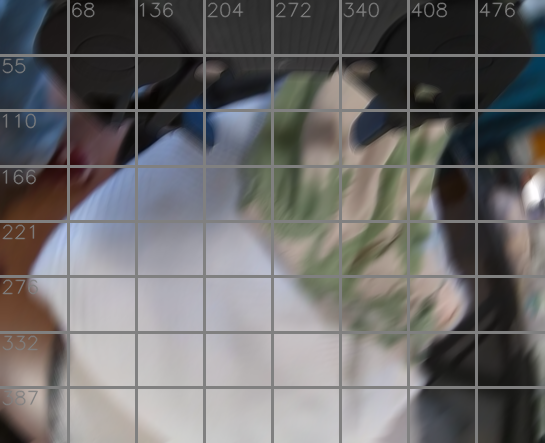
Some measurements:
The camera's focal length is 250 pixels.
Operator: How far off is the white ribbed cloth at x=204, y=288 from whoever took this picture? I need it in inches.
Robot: 5.7
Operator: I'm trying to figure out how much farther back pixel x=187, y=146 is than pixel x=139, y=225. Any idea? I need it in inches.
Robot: 1.6
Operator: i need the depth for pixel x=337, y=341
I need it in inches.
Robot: 8.5
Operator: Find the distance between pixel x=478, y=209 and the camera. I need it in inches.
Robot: 19.5
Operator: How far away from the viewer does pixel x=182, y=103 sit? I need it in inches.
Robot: 2.8
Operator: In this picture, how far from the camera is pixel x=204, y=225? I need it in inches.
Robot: 6.3
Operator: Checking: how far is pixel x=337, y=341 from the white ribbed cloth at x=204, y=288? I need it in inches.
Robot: 5.8
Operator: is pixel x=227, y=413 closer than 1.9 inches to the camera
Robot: no
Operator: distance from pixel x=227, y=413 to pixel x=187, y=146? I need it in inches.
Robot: 7.1
